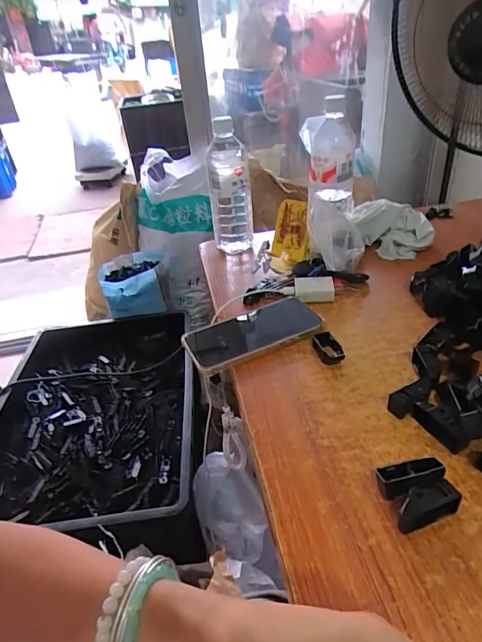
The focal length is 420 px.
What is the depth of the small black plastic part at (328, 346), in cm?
47.9
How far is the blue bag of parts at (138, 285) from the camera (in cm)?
119.5
